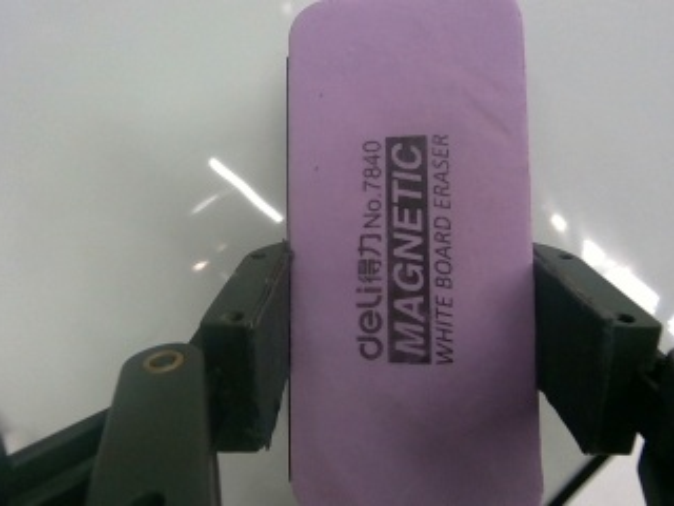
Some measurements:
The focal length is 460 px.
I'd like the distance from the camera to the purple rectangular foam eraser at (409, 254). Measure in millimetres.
84mm, roughly.
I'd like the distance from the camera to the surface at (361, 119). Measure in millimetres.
89mm, roughly.
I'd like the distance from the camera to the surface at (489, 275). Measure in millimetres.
82mm, roughly.
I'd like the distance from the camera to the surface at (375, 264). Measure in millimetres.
85mm, roughly.
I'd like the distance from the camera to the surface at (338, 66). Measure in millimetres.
92mm, roughly.
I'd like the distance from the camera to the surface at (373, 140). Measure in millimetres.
87mm, roughly.
